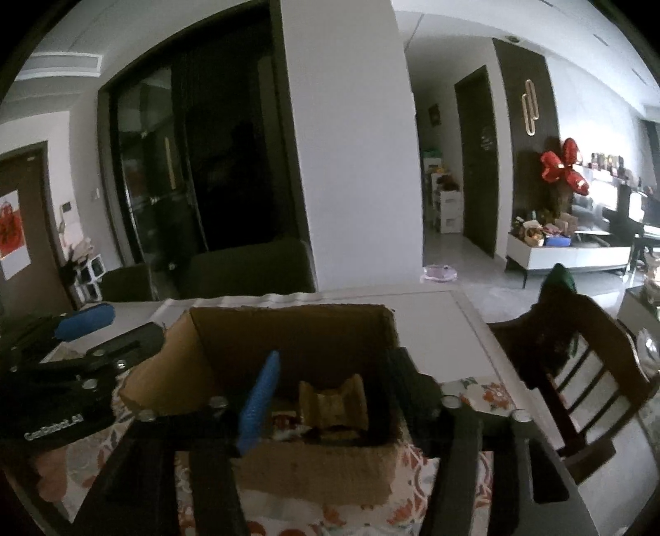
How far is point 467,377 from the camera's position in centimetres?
30.8

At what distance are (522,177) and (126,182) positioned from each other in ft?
10.730

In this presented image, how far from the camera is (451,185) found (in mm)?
3090

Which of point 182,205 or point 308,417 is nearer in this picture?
point 308,417

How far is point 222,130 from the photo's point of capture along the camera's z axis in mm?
1216

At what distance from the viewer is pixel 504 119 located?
5.023ft

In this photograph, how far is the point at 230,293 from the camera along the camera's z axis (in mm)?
646

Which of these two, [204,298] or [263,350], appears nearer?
[263,350]

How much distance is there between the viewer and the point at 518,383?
0.268 m

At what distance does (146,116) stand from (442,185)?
3470 mm

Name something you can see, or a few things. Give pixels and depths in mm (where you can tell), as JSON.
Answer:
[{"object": "wooden chair", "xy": [578, 371]}, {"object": "tan wrapped snack", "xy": [332, 405], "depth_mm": 264}]

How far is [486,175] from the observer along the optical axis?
222.4 centimetres

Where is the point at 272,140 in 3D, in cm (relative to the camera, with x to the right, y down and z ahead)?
(-34.7, -80.8, 124.1)

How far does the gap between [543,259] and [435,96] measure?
2907 millimetres

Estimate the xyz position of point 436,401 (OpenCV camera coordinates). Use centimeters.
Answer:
(3.6, 4.1, 7.7)

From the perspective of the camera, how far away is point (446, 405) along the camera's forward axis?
0.074 m

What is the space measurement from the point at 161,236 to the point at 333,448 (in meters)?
1.920

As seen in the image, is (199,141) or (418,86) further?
(418,86)
